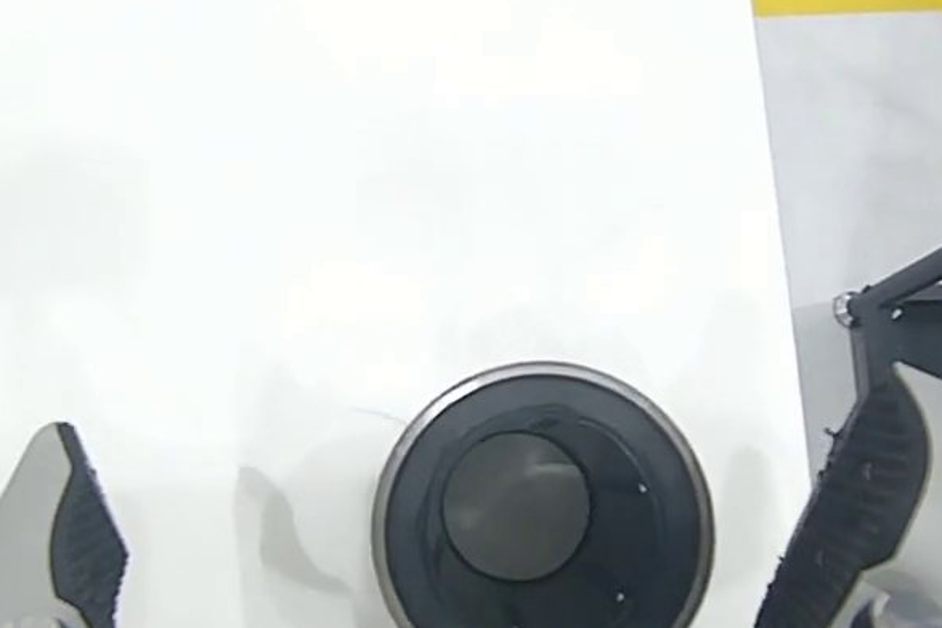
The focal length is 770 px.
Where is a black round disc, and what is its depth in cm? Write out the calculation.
Location: (543, 558)
Opposite edges: (374, 534), (711, 534)
Size in pixels = 711 - 374 = 337 px
Physical size ≈ 4.9 cm
Distance = focal length × physical size / size in pixels = 770 × 4.9 / 337 = 11.2 cm
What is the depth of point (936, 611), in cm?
7.5
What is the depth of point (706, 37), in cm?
19.0
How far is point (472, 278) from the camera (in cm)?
18.7
